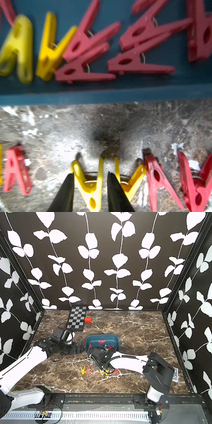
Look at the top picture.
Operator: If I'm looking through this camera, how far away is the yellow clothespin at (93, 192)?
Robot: about 4.7 inches
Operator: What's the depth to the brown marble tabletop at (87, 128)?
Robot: about 5.1 inches
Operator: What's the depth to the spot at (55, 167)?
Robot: about 5.3 inches
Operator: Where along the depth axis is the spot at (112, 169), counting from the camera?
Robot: about 5.2 inches
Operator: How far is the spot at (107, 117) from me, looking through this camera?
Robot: about 5.0 inches
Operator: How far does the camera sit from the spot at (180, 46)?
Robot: about 4.5 inches
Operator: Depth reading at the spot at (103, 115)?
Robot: about 5.0 inches
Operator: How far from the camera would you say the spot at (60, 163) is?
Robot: about 5.2 inches
